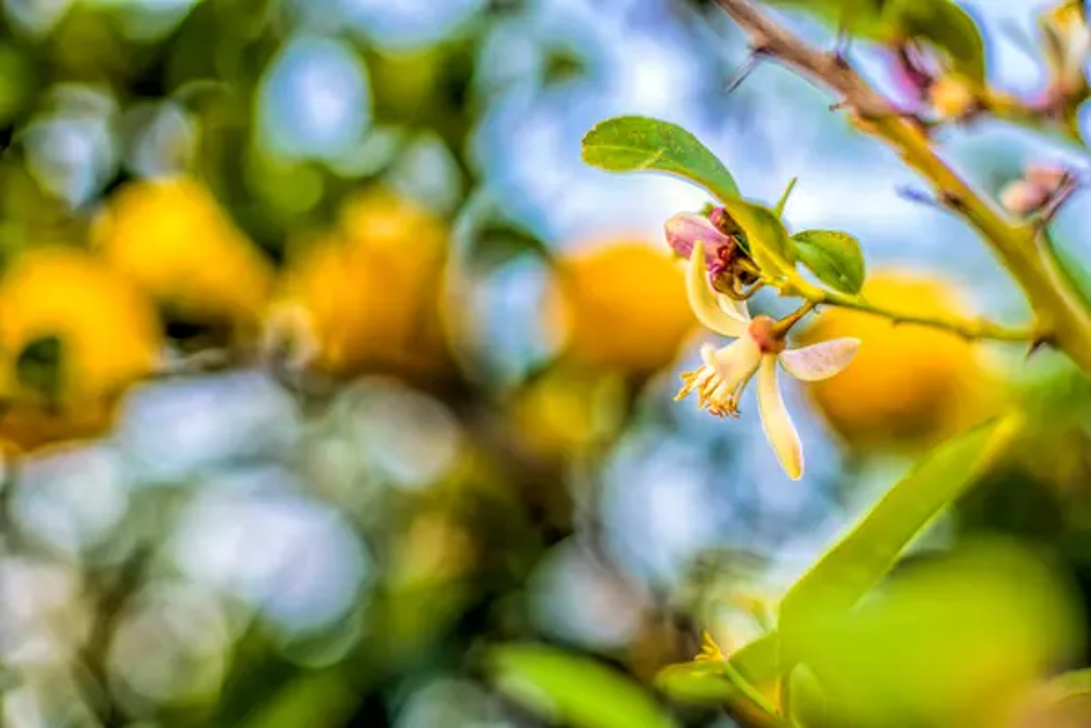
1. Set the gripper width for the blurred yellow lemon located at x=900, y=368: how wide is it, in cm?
5.3
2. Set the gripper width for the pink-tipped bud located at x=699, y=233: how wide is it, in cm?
0.9
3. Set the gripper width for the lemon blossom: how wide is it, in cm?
3.9
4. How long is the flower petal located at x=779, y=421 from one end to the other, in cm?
2.1
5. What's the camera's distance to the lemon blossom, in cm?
39.6
